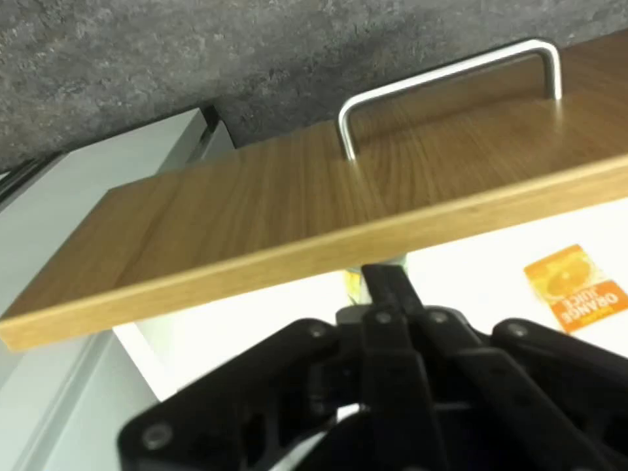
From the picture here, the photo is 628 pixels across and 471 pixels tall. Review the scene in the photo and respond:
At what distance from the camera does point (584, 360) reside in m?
0.111

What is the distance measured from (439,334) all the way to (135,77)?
1.036 m

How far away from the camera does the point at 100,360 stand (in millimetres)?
403

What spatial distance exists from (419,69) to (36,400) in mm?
892

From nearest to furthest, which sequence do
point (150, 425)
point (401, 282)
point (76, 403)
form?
point (150, 425)
point (401, 282)
point (76, 403)

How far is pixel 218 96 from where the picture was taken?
1.017 meters

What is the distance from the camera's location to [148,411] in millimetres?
92

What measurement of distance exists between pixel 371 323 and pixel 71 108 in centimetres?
110.3

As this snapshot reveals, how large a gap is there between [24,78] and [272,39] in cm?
54.5

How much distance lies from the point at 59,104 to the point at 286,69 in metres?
0.505

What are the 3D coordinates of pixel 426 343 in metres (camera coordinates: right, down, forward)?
(0.028, 0.027, 0.121)

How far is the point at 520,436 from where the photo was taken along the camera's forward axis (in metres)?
0.080

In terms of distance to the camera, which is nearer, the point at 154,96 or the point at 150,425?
the point at 150,425

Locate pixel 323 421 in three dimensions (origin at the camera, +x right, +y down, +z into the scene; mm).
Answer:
(2, 47, 121)

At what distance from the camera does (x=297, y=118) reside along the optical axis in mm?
1037

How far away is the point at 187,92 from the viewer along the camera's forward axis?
1.015 metres

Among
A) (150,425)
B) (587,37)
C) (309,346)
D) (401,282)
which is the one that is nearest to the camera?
(150,425)

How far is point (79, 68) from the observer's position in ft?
3.262

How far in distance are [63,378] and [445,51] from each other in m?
0.893

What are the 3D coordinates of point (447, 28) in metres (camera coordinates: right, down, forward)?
(0.258, -0.402, 0.945)

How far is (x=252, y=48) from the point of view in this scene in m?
0.970

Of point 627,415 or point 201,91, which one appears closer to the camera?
point 627,415

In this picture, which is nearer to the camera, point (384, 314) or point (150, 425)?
point (150, 425)
